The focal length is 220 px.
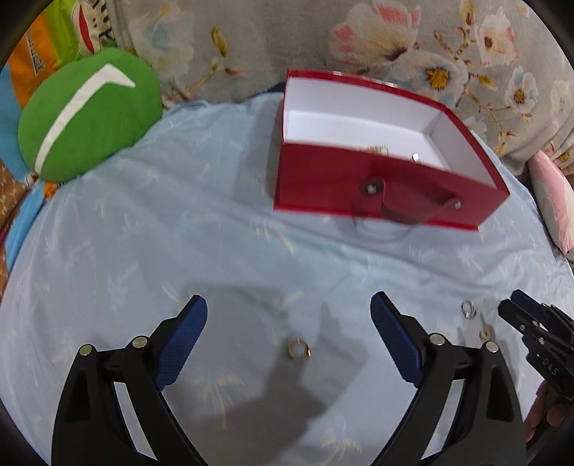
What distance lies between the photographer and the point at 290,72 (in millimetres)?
295

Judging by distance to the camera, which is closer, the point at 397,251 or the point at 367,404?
the point at 367,404

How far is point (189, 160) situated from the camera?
0.29 meters

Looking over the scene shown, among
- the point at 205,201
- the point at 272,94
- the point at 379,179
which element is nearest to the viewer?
the point at 379,179

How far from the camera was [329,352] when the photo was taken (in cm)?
15.3

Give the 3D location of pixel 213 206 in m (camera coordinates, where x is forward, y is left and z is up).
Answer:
(0.240, 0.083, 0.030)

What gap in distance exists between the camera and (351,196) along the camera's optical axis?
22.8 centimetres

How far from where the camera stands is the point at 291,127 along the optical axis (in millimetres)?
343

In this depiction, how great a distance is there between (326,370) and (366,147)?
321mm

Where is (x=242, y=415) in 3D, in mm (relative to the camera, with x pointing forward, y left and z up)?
(116, 32, -132)

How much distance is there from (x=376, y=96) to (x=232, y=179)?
0.30m

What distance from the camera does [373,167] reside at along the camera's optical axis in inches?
7.50

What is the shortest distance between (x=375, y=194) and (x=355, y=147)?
0.14 metres

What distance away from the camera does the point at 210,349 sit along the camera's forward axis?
148mm

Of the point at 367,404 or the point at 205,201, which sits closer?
the point at 367,404

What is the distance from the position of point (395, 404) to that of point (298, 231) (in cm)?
19.2

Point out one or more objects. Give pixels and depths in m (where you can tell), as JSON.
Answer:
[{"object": "pale blue sheet", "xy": [179, 251], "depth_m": 0.201}, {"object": "floral blanket", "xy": [395, 43]}, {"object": "green cushion", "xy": [86, 115]}]

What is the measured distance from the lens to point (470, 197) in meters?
0.20
